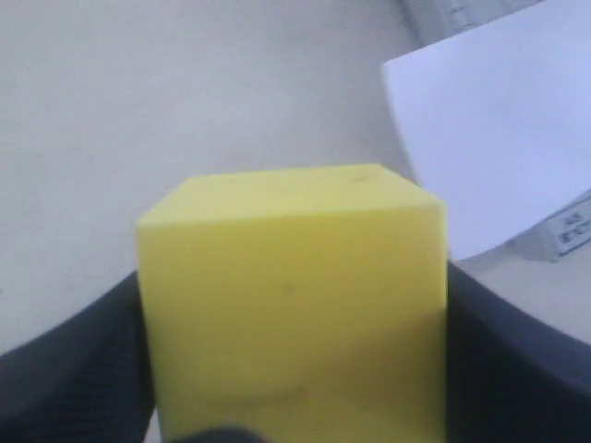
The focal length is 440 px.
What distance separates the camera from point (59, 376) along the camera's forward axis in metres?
0.071

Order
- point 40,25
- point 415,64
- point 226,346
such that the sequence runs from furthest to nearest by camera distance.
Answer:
point 40,25 > point 415,64 > point 226,346

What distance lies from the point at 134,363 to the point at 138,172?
18.5 cm

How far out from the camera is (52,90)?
26.3cm

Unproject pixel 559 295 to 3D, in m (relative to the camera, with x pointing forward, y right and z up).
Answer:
(0.272, 0.163, -0.057)

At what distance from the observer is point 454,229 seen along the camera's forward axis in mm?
232

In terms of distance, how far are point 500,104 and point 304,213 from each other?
195 mm

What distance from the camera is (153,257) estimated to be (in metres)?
0.093

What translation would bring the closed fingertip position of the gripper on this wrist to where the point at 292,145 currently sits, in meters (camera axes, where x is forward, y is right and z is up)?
(0.148, 0.002, 0.063)

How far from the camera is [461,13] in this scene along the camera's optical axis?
247 mm

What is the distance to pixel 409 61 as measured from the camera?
9.49 inches

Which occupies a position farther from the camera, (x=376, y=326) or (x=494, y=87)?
(x=494, y=87)

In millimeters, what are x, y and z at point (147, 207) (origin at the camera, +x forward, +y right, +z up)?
(260, -83, -3)

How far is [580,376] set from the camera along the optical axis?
66 mm

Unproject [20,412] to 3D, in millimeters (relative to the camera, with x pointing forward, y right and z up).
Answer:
(61, -36, -29)

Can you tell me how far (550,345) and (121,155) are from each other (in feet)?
0.787

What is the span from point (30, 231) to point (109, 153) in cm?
6.1

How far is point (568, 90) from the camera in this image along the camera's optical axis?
0.246m

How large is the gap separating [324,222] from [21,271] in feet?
0.742

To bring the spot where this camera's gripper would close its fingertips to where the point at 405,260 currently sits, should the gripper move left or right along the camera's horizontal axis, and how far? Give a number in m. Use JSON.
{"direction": "right", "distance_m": 0.025}

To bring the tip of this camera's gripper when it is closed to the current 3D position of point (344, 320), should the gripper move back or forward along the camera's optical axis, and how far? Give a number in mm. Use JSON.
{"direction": "back", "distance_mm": 28}

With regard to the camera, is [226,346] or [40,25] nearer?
[226,346]

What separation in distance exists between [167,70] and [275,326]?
0.221 metres

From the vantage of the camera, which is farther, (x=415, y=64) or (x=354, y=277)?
(x=415, y=64)

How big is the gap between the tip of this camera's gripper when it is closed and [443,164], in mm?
149

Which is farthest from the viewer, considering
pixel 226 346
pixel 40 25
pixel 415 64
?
pixel 40 25

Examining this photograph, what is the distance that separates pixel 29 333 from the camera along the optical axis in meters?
0.248
